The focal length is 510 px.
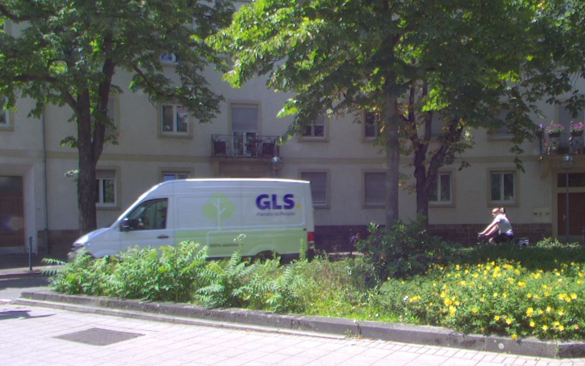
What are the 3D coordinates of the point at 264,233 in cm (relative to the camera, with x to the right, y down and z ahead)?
(-67, 120, 1263)

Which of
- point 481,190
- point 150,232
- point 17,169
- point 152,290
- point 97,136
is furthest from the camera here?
point 481,190

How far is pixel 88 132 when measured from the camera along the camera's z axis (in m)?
18.8

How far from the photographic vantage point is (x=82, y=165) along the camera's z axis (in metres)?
18.9

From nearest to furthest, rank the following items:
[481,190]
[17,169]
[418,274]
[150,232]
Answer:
1. [418,274]
2. [150,232]
3. [17,169]
4. [481,190]

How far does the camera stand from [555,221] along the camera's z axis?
2259cm

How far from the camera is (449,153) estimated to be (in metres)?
19.3

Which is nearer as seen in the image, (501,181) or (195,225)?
(195,225)

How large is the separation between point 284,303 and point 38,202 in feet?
58.0

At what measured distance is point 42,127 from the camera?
21.9 metres

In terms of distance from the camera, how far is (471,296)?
17.9 feet

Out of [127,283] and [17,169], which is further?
[17,169]

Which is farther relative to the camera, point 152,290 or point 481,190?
point 481,190

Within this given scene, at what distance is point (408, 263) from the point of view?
718 centimetres

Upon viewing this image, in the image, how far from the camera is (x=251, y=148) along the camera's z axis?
23080 mm

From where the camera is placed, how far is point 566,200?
22730mm

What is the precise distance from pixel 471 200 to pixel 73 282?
1852cm

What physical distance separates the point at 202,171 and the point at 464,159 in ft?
40.0

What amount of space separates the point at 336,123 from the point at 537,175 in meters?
9.68

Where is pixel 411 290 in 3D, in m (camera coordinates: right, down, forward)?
(1.48, 1.29, 6.15)

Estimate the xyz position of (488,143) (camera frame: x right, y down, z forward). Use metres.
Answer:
(9.29, -1.84, 23.55)

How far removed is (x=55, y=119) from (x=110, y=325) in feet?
53.9

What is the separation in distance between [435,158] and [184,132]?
1160 centimetres
